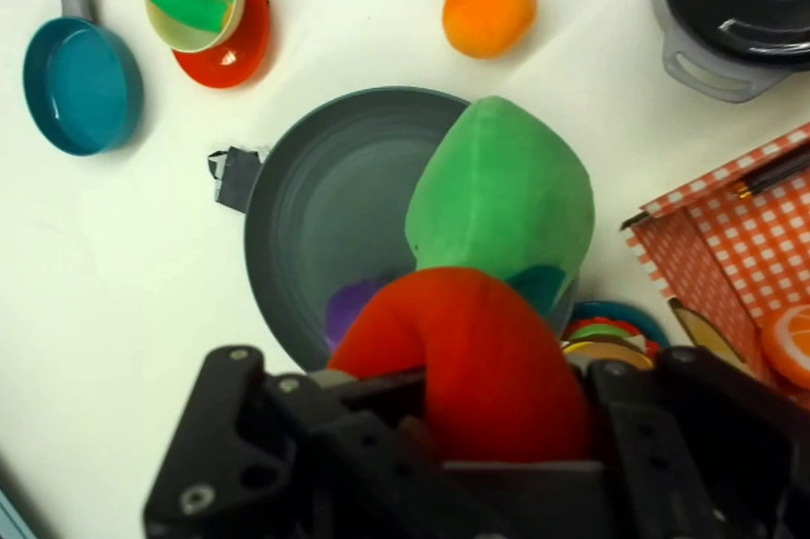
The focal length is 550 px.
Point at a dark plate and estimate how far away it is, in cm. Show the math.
Location: (343, 167)
Edges: (291, 356), (379, 88)
Size in the image = √((379 - 291)² + (356 - 88)²) = 282 px
Physical size ≈ 22.4 cm
Depth = focal length × physical size / size in the image = 550 × 22.4 / 282 = 43.7 cm
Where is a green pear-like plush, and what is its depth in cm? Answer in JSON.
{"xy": [500, 217], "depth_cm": 17.4}
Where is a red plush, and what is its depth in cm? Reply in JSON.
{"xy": [447, 321], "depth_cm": 13.4}
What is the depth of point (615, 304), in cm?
38.5
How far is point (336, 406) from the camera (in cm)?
10.8
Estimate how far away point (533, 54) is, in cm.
36.7
